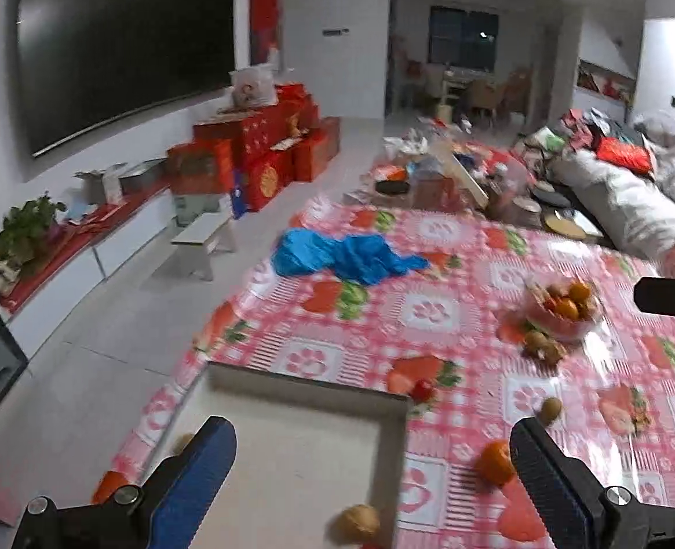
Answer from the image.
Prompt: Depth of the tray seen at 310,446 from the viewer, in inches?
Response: 11.6 inches.

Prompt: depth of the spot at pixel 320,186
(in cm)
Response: 238.3 centimeters.

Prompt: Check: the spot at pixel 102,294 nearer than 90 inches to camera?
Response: Yes.

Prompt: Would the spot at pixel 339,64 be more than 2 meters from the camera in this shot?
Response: Yes.

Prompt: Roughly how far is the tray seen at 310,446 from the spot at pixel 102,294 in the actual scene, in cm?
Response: 156.4 centimeters.

